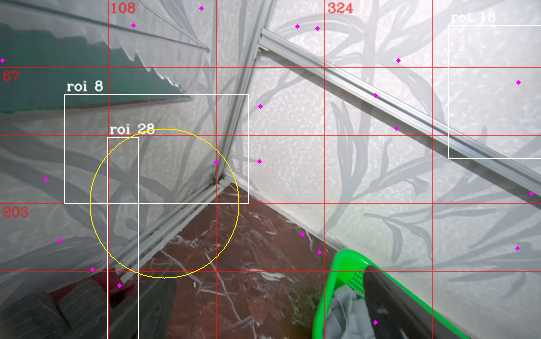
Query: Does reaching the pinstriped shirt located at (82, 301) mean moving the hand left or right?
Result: Left
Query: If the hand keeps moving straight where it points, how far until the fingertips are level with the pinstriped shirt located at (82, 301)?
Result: 8.5 cm
